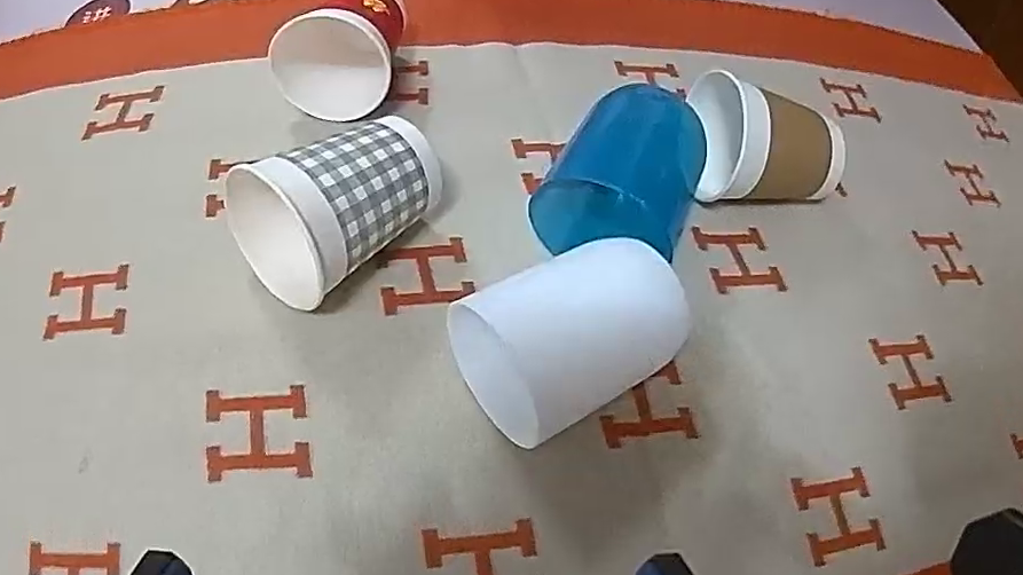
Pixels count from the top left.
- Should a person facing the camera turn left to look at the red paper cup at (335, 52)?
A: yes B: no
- B
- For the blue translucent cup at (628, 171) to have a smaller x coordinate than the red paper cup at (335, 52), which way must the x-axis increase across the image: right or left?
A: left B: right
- A
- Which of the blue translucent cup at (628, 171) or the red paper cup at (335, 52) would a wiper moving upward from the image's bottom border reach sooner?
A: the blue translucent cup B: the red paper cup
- A
